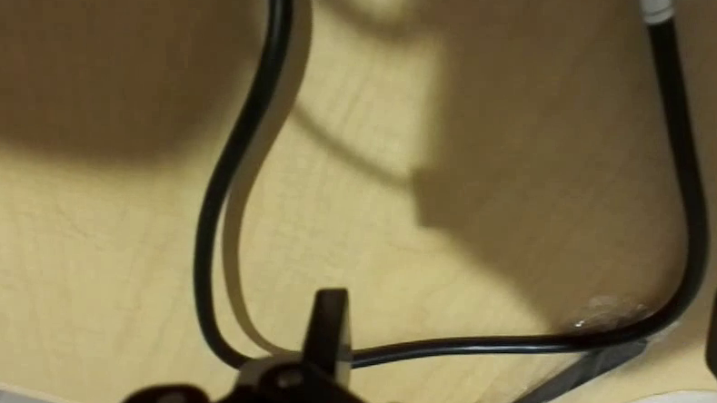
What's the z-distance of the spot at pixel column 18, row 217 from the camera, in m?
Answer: About 0.313 m from the camera.
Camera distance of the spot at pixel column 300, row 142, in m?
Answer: It's roughly 0.259 m from the lens.
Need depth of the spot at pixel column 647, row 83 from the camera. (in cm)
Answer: 21.8 cm or so.
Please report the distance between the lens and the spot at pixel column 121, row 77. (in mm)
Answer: 256 mm from the camera.
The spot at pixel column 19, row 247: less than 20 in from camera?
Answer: yep
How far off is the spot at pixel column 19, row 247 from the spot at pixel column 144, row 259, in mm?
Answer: roughly 61 mm
